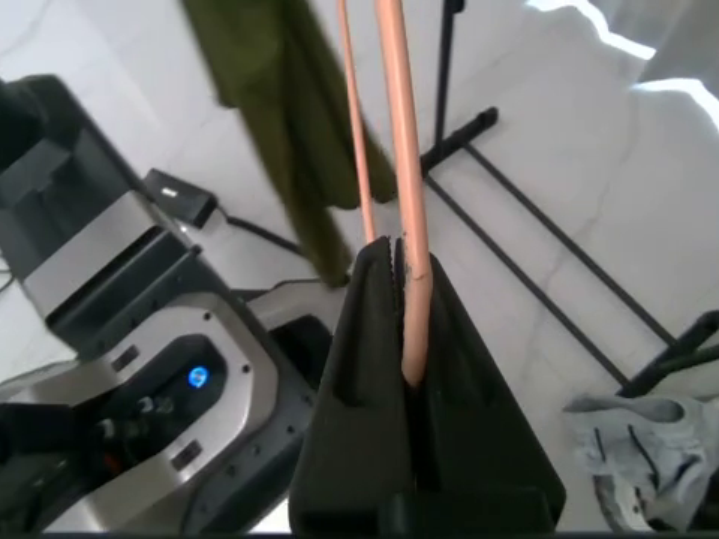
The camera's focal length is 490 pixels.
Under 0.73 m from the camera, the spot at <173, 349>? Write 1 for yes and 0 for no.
1
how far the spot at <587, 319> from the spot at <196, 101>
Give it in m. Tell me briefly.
Just about 1.214 m.
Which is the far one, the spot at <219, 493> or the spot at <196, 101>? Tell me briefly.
The spot at <196, 101> is further.
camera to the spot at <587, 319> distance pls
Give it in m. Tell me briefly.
1.102 m.
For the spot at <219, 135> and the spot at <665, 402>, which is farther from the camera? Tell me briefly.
The spot at <219, 135> is further.
